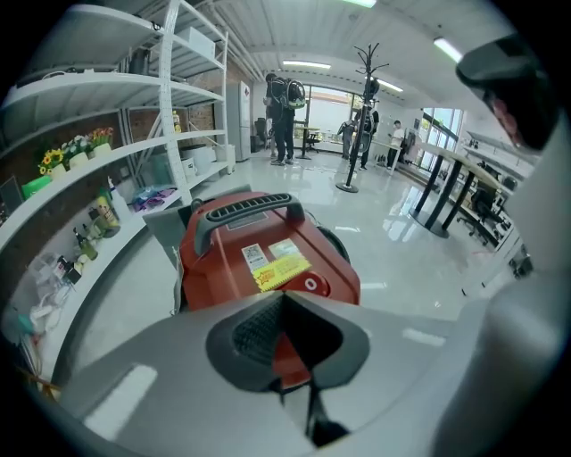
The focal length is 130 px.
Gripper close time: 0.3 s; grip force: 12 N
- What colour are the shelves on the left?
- White
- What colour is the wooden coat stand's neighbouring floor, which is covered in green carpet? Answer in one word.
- White
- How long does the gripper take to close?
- The gripper takes 0.3 s to close.
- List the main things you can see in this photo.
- Machine with a handle, shelves, flowers, coat stand, people, table
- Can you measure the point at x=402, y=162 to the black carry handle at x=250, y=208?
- I'd say 7.05 metres.
